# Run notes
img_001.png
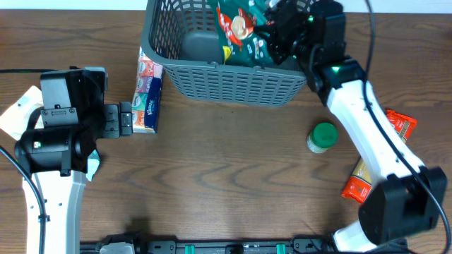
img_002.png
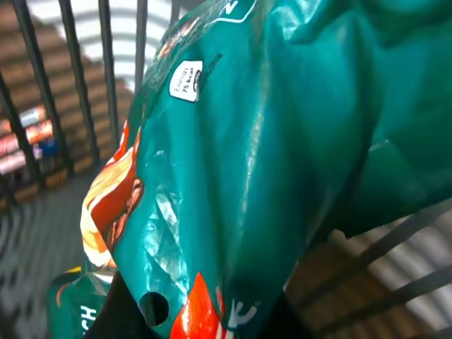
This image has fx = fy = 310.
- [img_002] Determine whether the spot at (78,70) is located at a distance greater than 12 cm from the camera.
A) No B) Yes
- B) Yes
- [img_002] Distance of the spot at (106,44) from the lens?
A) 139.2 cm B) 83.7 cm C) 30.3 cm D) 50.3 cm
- C) 30.3 cm
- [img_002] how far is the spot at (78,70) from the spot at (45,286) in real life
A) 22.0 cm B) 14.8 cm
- A) 22.0 cm
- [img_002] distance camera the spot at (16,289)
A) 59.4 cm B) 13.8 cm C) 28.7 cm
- C) 28.7 cm
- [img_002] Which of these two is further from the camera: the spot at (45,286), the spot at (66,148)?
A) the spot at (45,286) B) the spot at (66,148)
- B) the spot at (66,148)
